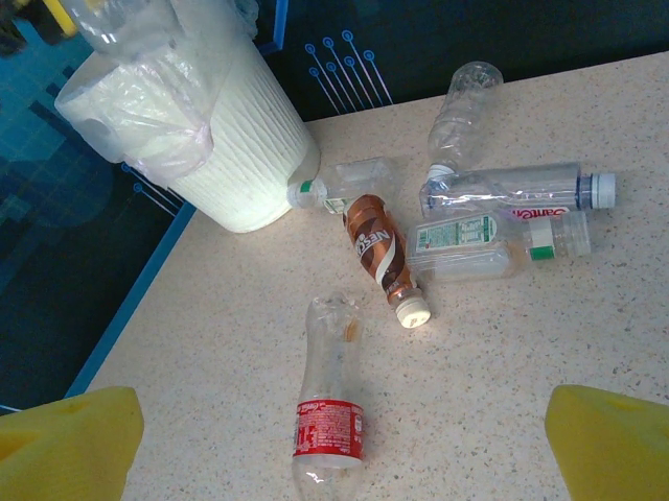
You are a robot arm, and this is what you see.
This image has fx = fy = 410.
Look at the red-labelled bottle seen at (330, 407): is the white-capped bottle seen at (513, 189) to its left or its right in the photo?
a) right
b) left
a
Which side of the image would the white-capped bottle seen at (513, 189) move toward on its way to the brown-labelled bottle seen at (382, 251), the left or the right?
a) right
b) left
b
In the photo, do the fingertips sit to the right or to the left of the green-labelled bottle seen at (466, 245)?
a) left
b) right
a
Can you tell me whether moving the gripper 180 millimeters forward would leave its fingertips short of the brown-labelled bottle seen at (382, 251)?
a) No
b) Yes
b
Would the fingertips end up short of the green-labelled bottle seen at (466, 245) if the gripper moved forward exactly 100 millimeters?
a) No
b) Yes
b
Relative to the photo, should the white-capped bottle seen at (513, 189) be pushed down or up so it arrives at the red-labelled bottle seen at (330, 407)?
a) down
b) up
a
Toward the green-labelled bottle seen at (466, 245), does the red-labelled bottle seen at (330, 407) need to move up or down in the image?
a) down
b) up
b
